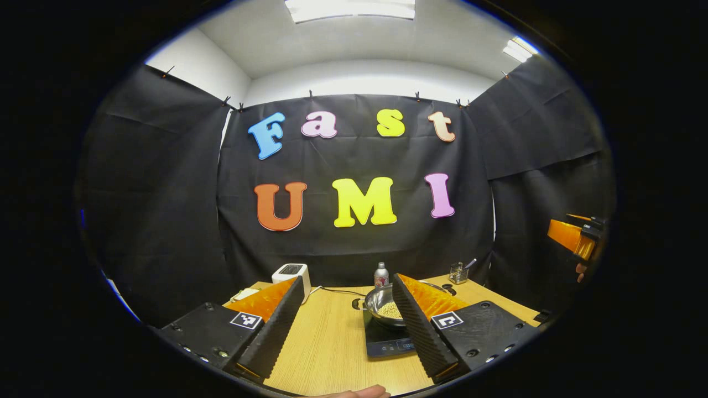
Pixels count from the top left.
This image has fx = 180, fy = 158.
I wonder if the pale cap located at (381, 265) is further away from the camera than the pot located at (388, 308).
yep
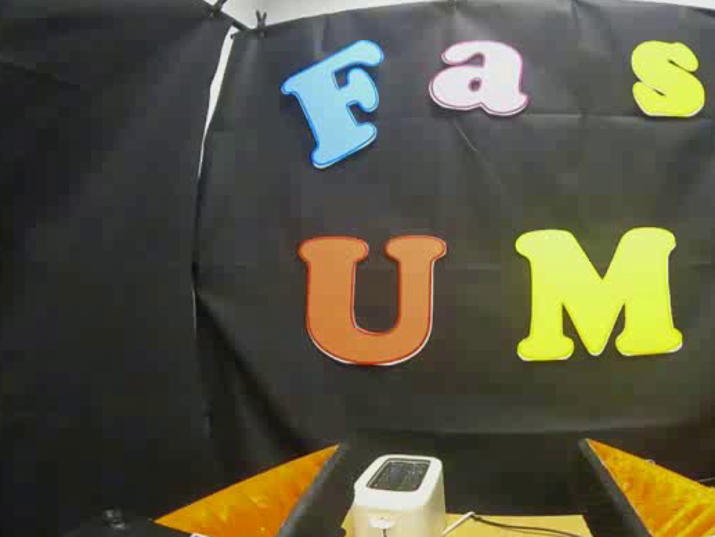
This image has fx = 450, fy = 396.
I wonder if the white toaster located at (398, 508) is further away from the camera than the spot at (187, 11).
nope
